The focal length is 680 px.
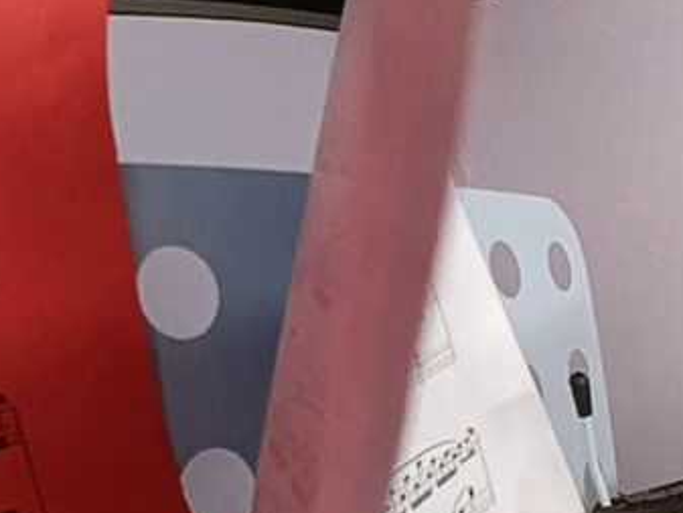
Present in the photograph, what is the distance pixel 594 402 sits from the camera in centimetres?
26.7

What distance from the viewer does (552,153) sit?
690mm

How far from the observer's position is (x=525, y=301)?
24.4cm

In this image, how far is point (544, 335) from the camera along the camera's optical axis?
9.78 inches

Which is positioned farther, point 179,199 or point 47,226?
point 179,199

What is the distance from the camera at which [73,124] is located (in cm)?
11.5

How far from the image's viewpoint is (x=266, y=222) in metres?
0.157

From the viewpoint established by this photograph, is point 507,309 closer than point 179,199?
No

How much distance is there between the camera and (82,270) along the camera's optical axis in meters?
0.115

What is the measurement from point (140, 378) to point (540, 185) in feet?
2.103

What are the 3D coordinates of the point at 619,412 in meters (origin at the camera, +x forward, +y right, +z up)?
(0.662, 0.293, -0.155)

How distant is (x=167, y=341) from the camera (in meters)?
0.130

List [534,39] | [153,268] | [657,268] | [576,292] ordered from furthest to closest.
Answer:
1. [534,39]
2. [657,268]
3. [576,292]
4. [153,268]

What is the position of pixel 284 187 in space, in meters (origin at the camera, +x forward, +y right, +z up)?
(0.165, -0.014, 0.017)

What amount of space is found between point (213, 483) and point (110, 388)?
0.030 m

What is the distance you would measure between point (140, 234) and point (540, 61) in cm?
64.3

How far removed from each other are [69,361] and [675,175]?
60.8 cm

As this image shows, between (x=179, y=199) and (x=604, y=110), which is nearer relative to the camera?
(x=179, y=199)

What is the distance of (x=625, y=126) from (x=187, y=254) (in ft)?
1.941

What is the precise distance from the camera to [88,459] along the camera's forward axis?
0.367 ft

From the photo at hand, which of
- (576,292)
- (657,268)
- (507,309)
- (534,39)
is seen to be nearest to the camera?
(507,309)

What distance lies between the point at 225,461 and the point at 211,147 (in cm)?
48.8

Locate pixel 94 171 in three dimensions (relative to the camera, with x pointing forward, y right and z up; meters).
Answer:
(0.118, -0.045, 0.016)
